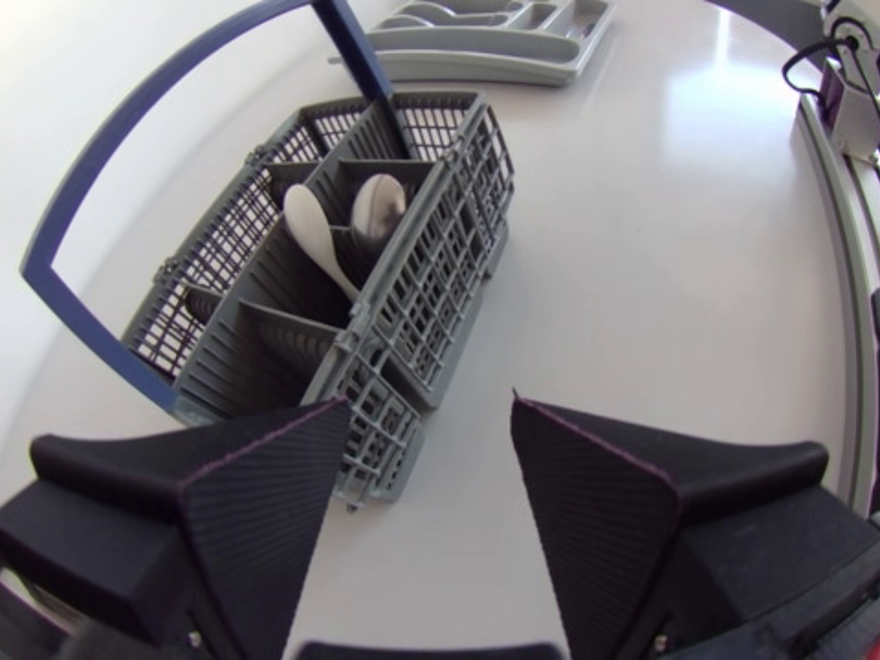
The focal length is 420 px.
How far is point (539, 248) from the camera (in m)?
0.293
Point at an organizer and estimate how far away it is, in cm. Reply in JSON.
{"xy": [252, 340], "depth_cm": 19.7}
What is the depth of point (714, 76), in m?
0.362
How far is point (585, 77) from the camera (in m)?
0.411
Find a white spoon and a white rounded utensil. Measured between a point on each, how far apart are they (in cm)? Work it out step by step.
White spoon: pixel (305, 217), depth ≈ 19.3 cm
White rounded utensil: pixel (378, 208), depth ≈ 18.0 cm
Gap across the image ≈ 3.8 cm
Depth gap = 19.3 - 18.0 = 1.3 cm
Distance = √(gap across the image² + depth gap²) = √(3.8² + 1.3²) = 4.0 cm
